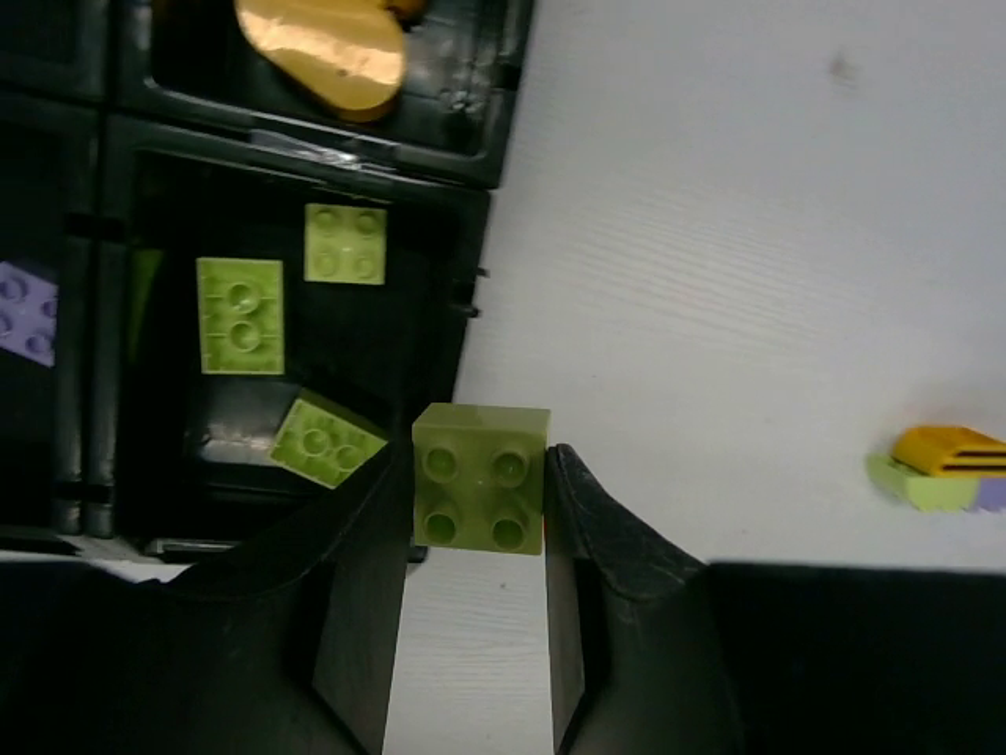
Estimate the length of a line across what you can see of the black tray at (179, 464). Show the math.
Actual size: about 11.6 cm
Edge pixels: (96, 331), (455, 374)
Size in the image = sqrt((455 - 96)^2 + (374 - 331)^2) = 362 px
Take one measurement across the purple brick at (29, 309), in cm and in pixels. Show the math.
Actual size: about 3.2 cm
Edge pixels: (29, 274), (29, 357)
Size in the image = 357 - 274 = 83 px
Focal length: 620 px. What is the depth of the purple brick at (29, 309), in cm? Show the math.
Depth = focal length * actual size / size in the image = 620 * 3.2 / 83 = 23.9 cm
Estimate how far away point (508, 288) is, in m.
0.292
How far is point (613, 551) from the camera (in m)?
0.083
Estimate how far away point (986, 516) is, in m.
0.385
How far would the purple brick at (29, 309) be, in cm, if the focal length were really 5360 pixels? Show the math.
Depth = focal length * actual size / size in the image = 5360 * 3.2 / 83 = 206.7 cm
